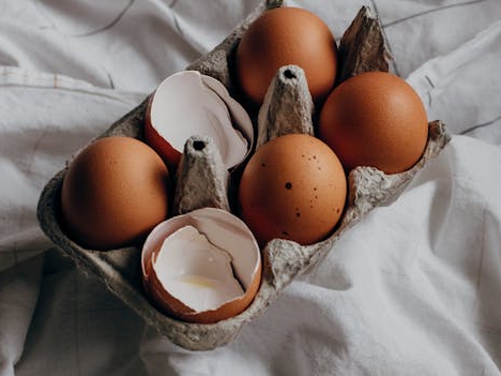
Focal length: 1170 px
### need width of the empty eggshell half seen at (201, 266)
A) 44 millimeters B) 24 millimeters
A) 44 millimeters

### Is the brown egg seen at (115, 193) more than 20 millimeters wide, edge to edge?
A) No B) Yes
B) Yes

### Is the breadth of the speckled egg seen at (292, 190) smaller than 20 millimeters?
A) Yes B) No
B) No

